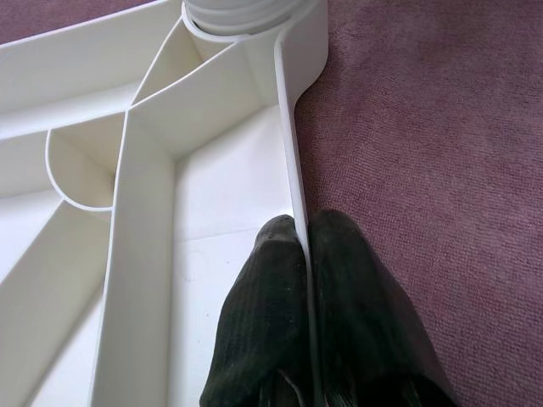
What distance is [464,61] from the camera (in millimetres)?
145

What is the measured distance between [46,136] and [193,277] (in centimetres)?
9.5

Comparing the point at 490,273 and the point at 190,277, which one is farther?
the point at 190,277

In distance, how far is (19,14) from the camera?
0.266m

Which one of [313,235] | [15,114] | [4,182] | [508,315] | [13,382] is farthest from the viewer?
[15,114]

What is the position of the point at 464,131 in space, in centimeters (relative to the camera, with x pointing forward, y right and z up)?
(13.1, 7.2, 2.6)

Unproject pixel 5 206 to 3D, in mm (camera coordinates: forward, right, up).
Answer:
(180, -142, -4)

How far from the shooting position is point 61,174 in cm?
14.1

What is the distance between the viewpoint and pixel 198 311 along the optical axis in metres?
0.122

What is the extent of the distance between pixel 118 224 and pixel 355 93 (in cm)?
11.0

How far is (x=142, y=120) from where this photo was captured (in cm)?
14.0

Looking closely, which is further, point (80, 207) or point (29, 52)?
point (29, 52)

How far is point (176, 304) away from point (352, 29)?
0.486ft

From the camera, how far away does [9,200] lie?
18.1 cm

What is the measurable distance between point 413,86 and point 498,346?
0.102m

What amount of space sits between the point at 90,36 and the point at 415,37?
15.9cm

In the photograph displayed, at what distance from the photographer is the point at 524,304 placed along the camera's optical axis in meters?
0.102

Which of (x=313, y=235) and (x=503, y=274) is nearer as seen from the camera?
(x=313, y=235)

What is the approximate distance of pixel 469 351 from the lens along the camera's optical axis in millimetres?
100

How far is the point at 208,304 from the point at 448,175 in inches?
3.85

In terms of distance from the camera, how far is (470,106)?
13.5 cm

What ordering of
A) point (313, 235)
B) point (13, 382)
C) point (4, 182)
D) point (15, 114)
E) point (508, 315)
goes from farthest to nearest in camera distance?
point (15, 114), point (4, 182), point (13, 382), point (508, 315), point (313, 235)

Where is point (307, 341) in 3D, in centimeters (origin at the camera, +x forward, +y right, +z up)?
(6.1, 0.6, -2.5)
